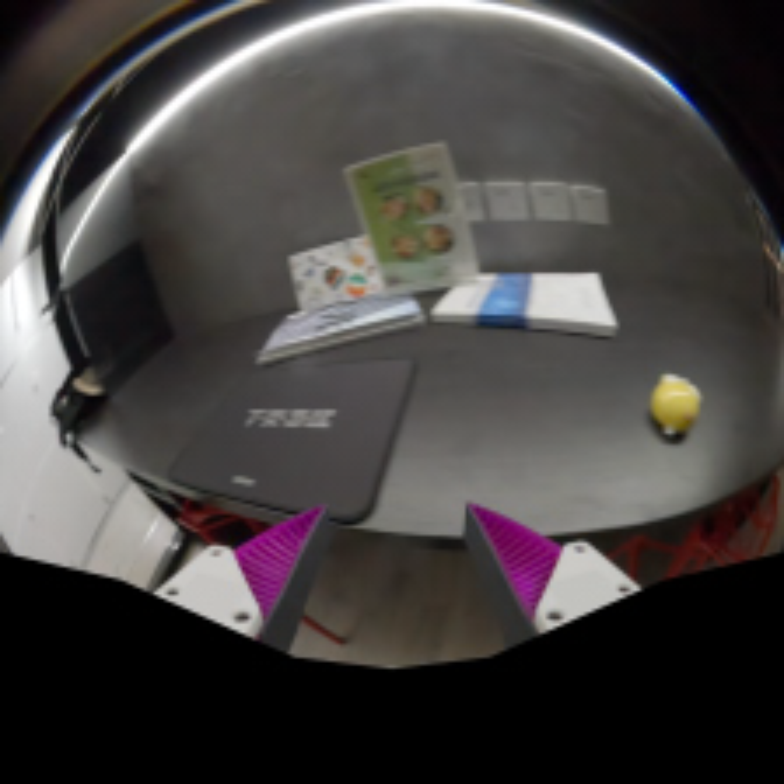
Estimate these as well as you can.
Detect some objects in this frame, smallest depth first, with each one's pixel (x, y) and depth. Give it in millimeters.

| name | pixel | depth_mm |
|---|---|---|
| black mouse pad | [309, 435] | 325 |
| white book with blue band | [561, 302] | 441 |
| white wall socket | [589, 204] | 477 |
| white wall socket | [551, 201] | 505 |
| white wall socket | [505, 201] | 536 |
| green booklet | [411, 211] | 539 |
| white wall socket | [474, 208] | 564 |
| white magazine | [365, 316] | 572 |
| white patterned card | [341, 271] | 682 |

